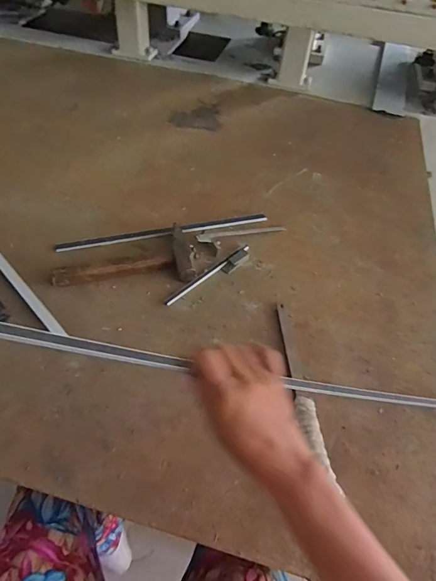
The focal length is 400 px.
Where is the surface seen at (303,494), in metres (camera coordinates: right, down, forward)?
(0.069, 0.165, 0.319)

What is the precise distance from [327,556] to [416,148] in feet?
3.334

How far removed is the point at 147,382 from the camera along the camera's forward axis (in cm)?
56.7

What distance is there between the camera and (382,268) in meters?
0.746

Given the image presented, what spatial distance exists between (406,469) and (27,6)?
1694mm

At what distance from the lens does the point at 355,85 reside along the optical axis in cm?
124.1

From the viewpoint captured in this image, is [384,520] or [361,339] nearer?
[384,520]

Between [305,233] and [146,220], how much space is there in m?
0.318

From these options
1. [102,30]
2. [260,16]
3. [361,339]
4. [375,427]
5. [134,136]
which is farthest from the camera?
[102,30]

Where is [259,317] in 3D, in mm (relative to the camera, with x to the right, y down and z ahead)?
(69, 45, 662)

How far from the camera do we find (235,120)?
106.3 cm

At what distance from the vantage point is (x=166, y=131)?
3.306ft

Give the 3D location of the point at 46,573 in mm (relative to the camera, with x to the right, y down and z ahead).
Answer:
(-196, 324, 452)

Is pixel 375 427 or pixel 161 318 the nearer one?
pixel 375 427

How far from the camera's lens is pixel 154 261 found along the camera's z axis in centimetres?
68.9

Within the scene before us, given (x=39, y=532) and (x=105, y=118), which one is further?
(x=105, y=118)

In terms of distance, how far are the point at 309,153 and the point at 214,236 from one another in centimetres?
40.9

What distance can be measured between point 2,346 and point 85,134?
22.60 inches

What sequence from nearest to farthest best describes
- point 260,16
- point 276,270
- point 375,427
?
point 375,427, point 276,270, point 260,16

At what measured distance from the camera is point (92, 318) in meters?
0.631

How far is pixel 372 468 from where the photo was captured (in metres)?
0.531

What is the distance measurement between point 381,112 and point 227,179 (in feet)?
1.827

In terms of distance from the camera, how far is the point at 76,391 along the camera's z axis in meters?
0.556
